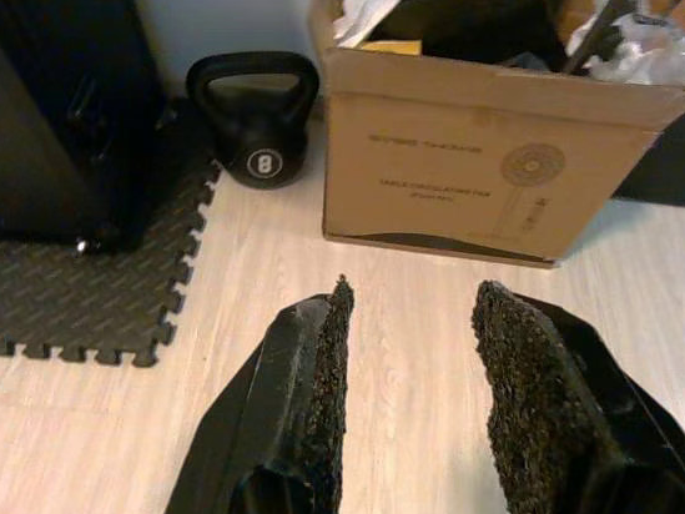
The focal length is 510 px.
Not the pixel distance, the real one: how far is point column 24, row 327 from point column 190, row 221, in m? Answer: It's about 0.290 meters.
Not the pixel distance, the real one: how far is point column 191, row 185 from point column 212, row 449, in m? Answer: It's about 0.901 meters.
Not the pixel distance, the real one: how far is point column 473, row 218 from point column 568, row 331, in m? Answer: It's about 0.726 meters.
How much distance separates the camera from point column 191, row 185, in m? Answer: That's 0.916 meters.
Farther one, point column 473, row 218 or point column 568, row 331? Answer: Farther: point column 473, row 218
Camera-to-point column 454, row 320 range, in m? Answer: Approximately 0.812 meters.
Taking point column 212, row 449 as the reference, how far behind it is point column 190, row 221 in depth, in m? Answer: 0.812 meters.
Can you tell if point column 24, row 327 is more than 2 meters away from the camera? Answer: no
